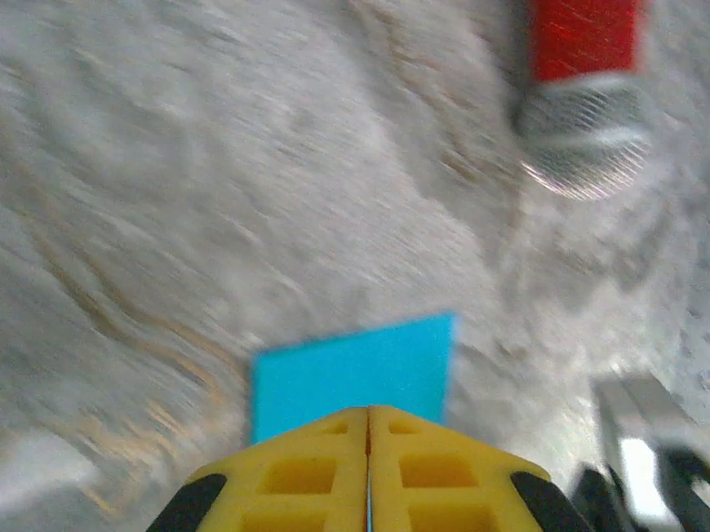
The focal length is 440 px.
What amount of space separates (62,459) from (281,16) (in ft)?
0.408

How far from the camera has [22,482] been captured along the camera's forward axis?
97mm

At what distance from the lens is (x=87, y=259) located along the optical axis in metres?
0.097

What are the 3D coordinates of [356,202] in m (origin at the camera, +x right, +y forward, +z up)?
(-0.001, 0.146, 0.022)

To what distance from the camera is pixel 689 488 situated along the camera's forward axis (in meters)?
0.139

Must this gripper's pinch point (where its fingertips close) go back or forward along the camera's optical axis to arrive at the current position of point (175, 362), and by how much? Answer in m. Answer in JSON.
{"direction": "forward", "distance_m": 0.022}

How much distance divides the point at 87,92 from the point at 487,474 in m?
0.106

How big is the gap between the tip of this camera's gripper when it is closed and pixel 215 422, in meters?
0.056

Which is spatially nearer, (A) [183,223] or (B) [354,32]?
(A) [183,223]

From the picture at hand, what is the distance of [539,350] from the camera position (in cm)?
25.7

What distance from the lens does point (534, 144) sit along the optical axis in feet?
0.594

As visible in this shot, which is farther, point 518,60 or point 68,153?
point 518,60

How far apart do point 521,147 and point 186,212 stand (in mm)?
158

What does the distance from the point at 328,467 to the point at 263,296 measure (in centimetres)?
6.7

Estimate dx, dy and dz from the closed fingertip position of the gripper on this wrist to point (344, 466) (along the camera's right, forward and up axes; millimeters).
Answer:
(-4, -27, 5)

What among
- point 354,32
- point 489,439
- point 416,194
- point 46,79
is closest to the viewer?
point 46,79

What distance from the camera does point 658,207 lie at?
0.354m

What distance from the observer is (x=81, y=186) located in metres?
0.094

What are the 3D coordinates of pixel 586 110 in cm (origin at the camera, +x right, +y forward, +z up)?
(8.6, 16.5, 6.0)

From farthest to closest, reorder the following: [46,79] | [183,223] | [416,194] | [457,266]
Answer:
[457,266], [416,194], [183,223], [46,79]

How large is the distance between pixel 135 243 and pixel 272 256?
37 mm

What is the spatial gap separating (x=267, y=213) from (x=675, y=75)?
0.354 metres

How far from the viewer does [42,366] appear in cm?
9.5

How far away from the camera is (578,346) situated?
29.5 centimetres

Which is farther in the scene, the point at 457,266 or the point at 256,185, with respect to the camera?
the point at 457,266

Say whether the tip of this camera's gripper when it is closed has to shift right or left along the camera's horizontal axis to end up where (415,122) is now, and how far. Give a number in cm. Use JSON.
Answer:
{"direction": "right", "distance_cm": 1.8}

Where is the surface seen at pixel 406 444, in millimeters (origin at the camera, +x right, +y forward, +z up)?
(8, 72, -30)
